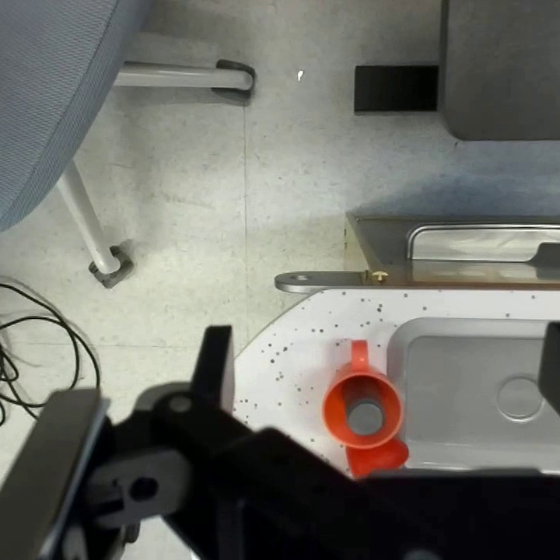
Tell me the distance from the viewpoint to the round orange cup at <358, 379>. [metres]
Approximately 0.425 metres.
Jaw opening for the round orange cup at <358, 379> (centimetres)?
Approximately 5.8 centimetres.
